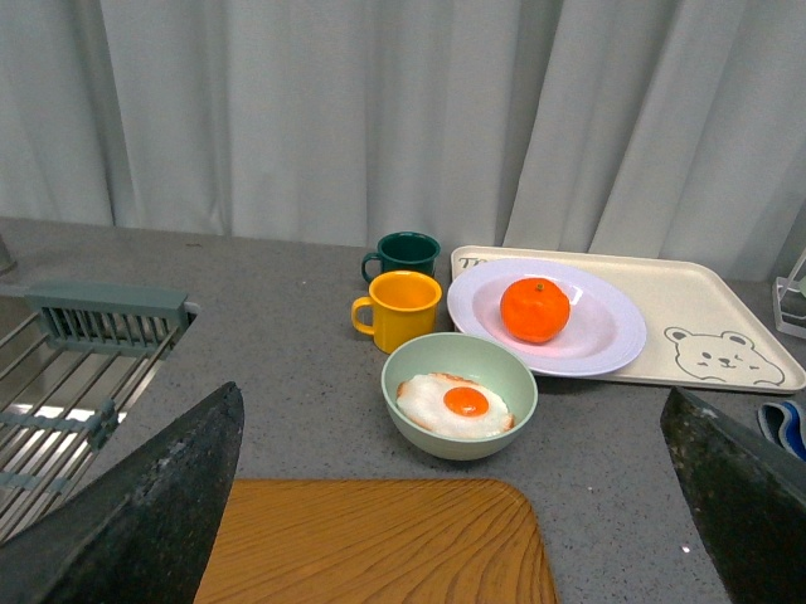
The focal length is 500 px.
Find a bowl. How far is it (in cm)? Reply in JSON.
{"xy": [466, 355], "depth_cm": 49.2}
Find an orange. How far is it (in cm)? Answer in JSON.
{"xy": [535, 308], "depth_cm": 54.8}
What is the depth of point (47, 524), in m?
0.063
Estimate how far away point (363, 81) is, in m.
0.626
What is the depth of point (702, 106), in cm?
59.4
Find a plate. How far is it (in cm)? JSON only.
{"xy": [602, 336], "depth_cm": 58.9}
